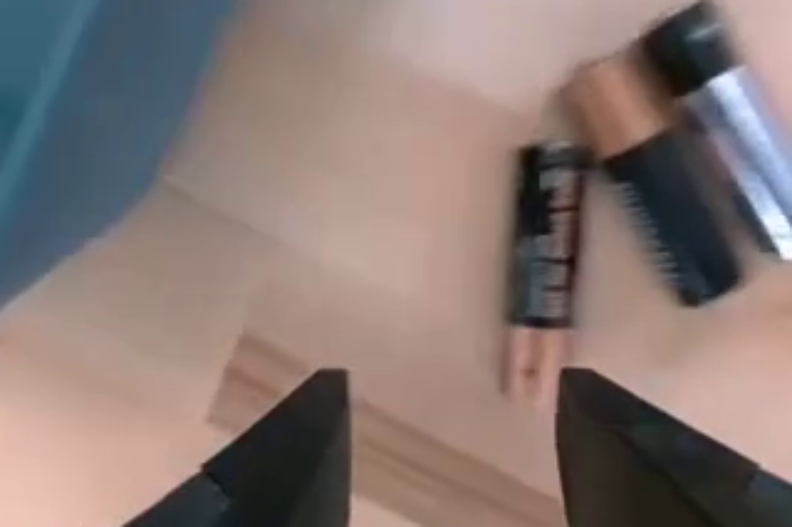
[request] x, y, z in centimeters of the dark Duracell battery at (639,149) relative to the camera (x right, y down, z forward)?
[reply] (4.9, -2.2, 14.3)
